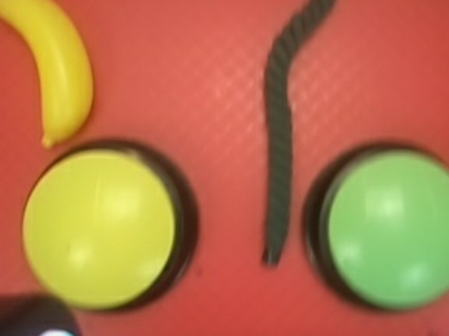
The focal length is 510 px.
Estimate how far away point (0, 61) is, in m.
0.269
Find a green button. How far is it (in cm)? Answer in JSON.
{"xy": [400, 229], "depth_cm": 24.0}
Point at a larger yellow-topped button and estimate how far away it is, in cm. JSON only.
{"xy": [100, 229], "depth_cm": 23.2}
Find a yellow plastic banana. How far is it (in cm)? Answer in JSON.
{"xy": [56, 61], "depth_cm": 25.4}
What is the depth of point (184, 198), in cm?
25.0
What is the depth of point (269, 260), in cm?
26.4
